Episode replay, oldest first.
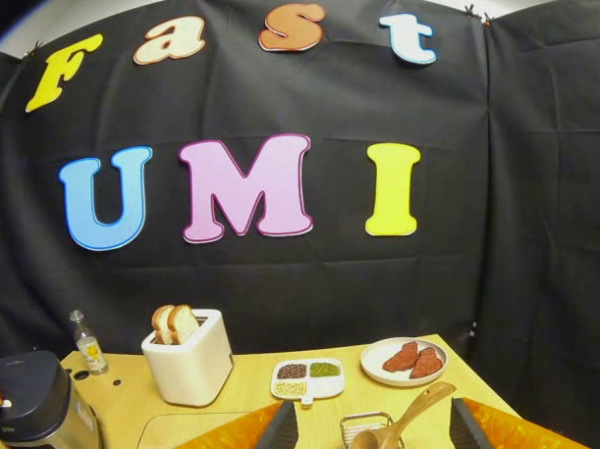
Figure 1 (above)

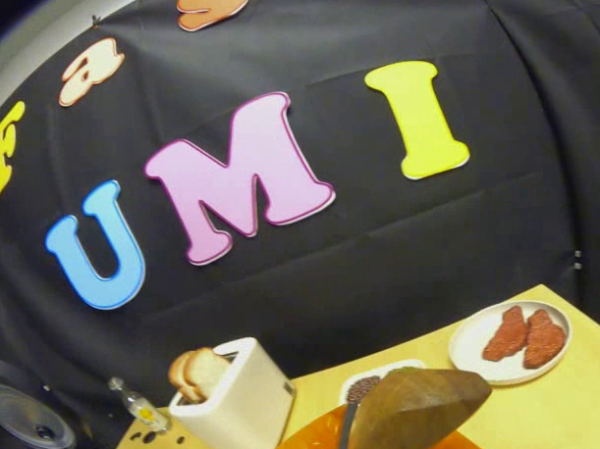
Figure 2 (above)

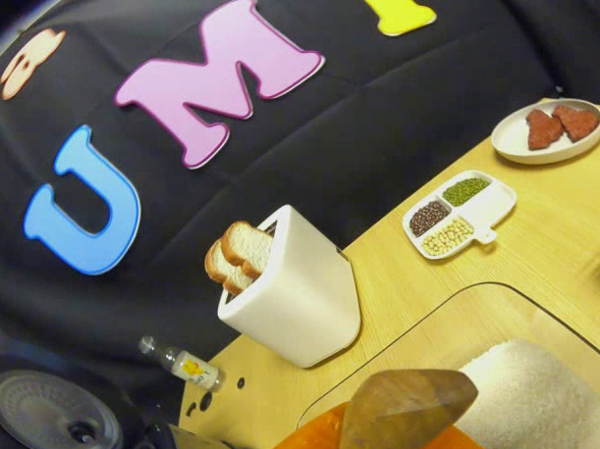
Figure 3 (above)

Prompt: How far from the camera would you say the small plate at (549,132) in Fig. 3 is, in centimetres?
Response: Around 37 cm.

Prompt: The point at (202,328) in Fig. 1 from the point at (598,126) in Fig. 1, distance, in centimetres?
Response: My estimate is 117 cm.

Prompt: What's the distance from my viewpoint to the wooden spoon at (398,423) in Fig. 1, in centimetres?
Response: The wooden spoon at (398,423) in Fig. 1 sits about 29 cm away.

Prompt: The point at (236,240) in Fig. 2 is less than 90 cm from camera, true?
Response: Yes

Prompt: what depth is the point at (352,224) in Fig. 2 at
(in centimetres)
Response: About 65 cm from the camera.

